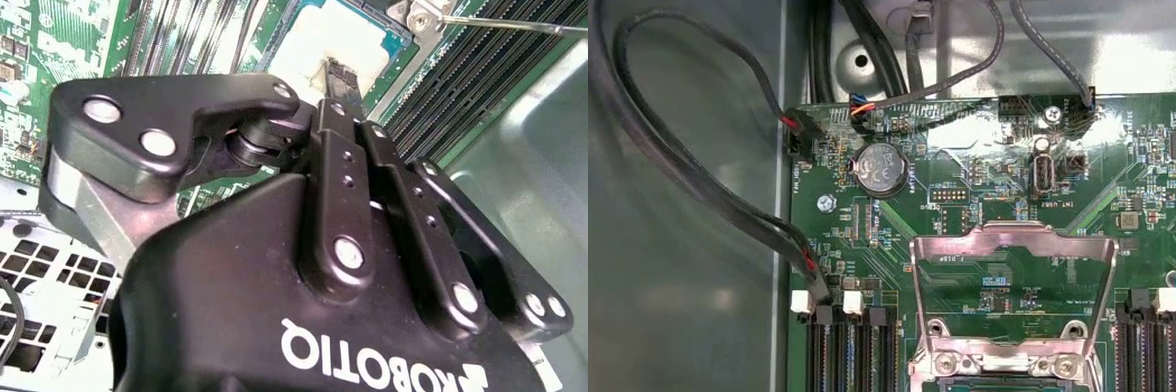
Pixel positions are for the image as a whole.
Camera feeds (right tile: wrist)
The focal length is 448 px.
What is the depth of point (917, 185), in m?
0.186
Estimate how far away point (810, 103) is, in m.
0.209
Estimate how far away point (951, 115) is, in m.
0.187
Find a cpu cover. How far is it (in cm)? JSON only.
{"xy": [1011, 235], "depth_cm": 13.0}
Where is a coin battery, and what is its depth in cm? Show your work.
Position in the image: (879, 169)
Opposite edges: (865, 145), (896, 192)
Apparent span = √((896 - 865)² + (192 - 145)²) = 56 px
Actual span ≈ 2.3 cm
Distance = focal length × actual span / apparent span = 448 × 2.3 / 56 = 18.4 cm
